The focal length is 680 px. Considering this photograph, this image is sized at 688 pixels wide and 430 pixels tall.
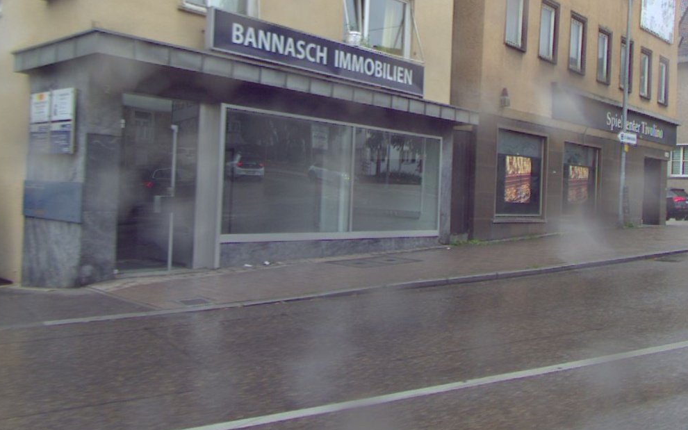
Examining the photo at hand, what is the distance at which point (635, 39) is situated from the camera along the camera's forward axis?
2282 cm

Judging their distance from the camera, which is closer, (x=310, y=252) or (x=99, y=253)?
(x=99, y=253)

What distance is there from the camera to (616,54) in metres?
21.6

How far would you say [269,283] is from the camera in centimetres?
849

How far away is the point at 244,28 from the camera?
10189mm

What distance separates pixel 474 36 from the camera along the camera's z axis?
51.8 ft

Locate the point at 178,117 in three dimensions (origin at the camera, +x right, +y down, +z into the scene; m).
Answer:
(-2.59, -1.47, 10.58)

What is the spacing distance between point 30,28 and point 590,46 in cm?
1590

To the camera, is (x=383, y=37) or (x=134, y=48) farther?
(x=383, y=37)

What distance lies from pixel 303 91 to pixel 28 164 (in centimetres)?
450

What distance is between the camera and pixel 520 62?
56.6 ft

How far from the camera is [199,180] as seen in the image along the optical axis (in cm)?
1046

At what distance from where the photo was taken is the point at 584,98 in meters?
20.0

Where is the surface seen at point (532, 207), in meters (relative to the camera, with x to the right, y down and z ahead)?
(5.06, -0.21, 18.57)

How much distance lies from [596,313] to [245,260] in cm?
527

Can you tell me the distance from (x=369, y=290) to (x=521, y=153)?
33.7 ft

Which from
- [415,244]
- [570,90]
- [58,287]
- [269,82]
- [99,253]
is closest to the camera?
[58,287]

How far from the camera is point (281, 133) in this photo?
13724 mm

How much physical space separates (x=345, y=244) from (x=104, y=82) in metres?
5.39

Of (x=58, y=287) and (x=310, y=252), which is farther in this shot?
(x=310, y=252)

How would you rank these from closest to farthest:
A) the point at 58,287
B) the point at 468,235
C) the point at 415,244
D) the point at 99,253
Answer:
the point at 58,287 → the point at 99,253 → the point at 415,244 → the point at 468,235

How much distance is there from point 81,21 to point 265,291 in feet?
12.7

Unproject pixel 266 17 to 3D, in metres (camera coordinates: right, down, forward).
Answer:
(-1.21, -2.97, 10.52)
